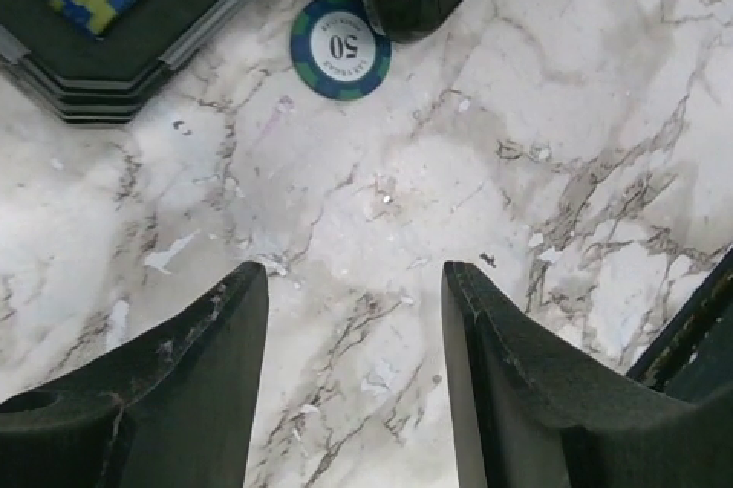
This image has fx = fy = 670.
Looking through the camera, the poker chip at pixel <342, 54> is about 24.8 cm away.
The sideways correction needed to align the end effector with the poker chip at pixel <342, 54> is 1.0 cm to the left.
